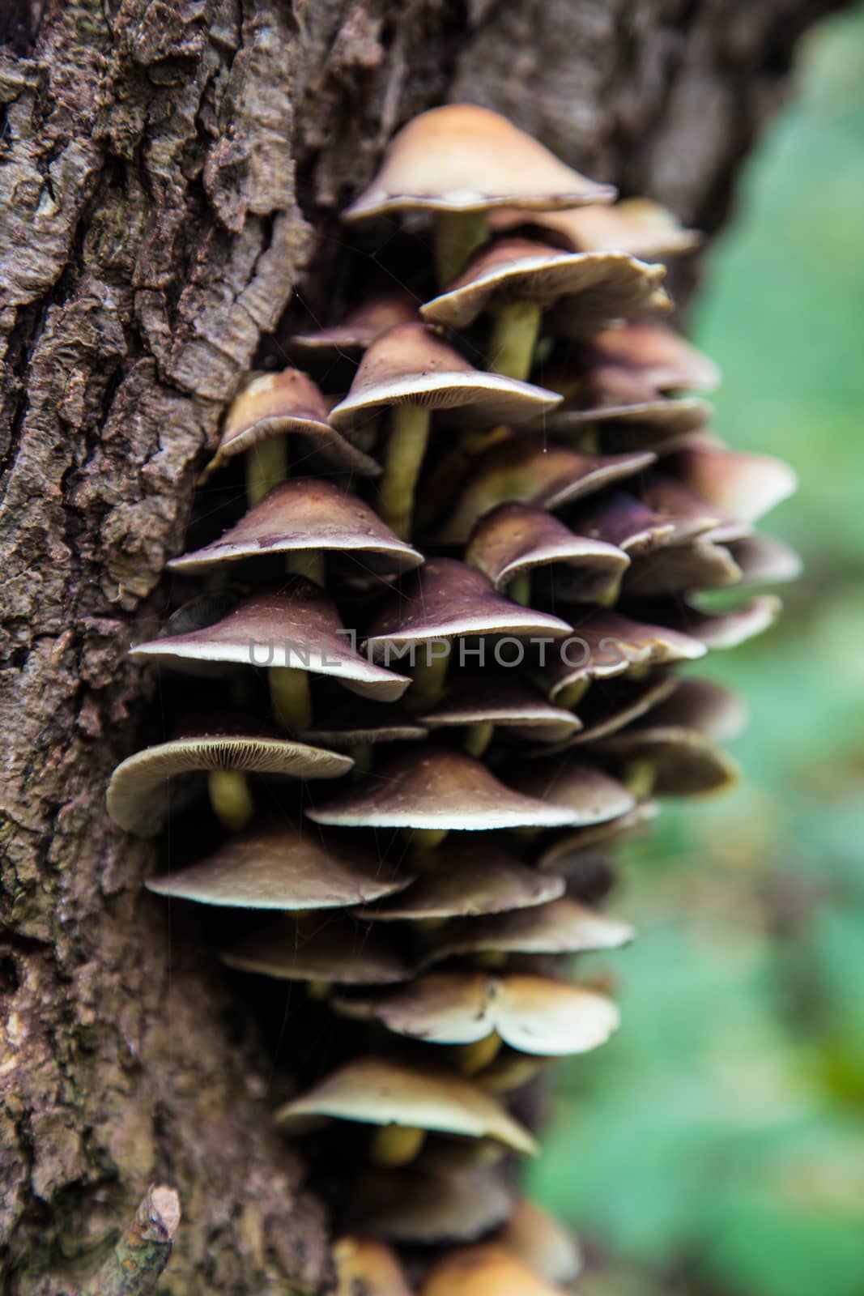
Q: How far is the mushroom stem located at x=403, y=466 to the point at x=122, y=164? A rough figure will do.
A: 3 inches.
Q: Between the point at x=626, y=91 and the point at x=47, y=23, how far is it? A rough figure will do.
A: 6 inches.
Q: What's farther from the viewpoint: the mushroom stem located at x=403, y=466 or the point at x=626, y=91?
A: The point at x=626, y=91.
